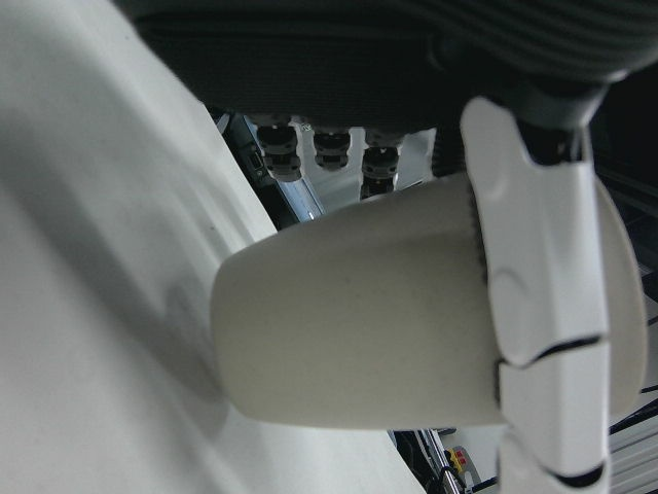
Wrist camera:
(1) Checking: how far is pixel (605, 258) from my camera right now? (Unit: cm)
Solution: 9.7cm.
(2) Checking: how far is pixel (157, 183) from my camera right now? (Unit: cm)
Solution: Roughly 18.2cm from the viewpoint.
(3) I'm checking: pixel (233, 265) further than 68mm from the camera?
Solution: Yes
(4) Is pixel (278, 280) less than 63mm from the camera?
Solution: No
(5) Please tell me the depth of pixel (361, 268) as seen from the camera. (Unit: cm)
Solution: It's about 11.0cm away.
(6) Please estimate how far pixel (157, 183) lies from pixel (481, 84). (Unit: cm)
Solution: ~14.0cm
